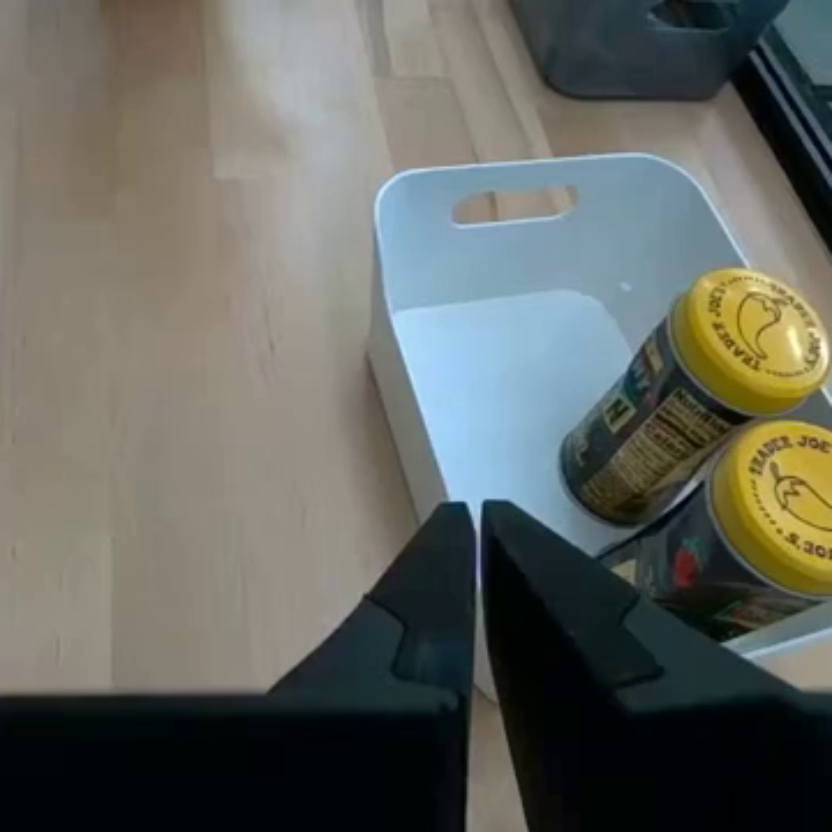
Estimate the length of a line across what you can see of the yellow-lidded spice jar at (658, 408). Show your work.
Real size ≈ 11.2 cm
Opposite edges: (564, 479), (803, 300)
Size in the image = √((803 - 564)² + (479 - 300)²) = 299 px
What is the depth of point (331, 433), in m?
0.313
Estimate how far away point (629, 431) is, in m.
0.264
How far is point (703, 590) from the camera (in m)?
0.219
